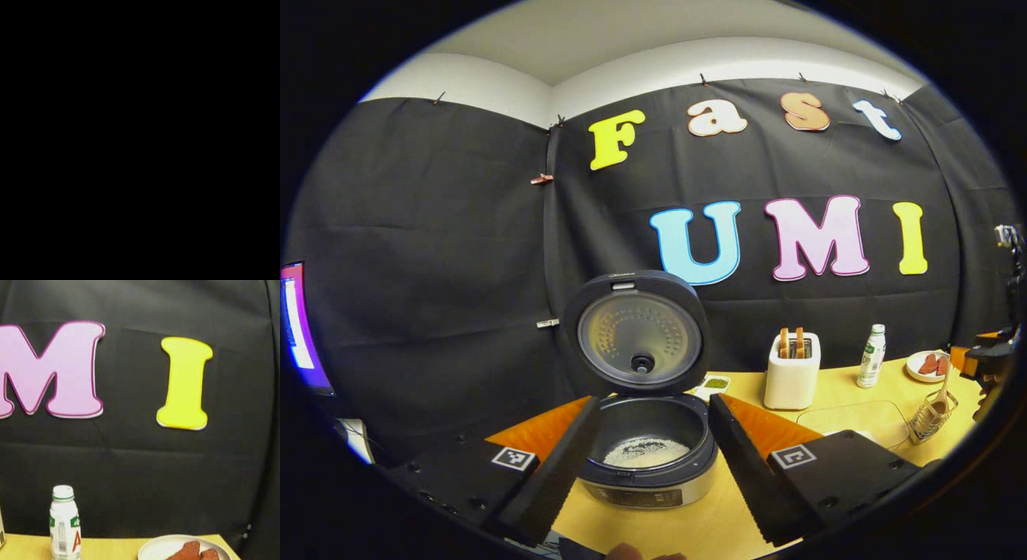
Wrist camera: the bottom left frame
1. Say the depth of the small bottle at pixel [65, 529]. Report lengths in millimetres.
400 millimetres
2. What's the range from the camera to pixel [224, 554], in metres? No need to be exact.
0.45 metres
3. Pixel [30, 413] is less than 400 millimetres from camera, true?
no
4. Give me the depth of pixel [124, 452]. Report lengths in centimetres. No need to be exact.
70 centimetres
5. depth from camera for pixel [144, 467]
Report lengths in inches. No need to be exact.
28 inches
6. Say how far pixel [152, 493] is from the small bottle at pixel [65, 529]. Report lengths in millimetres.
359 millimetres
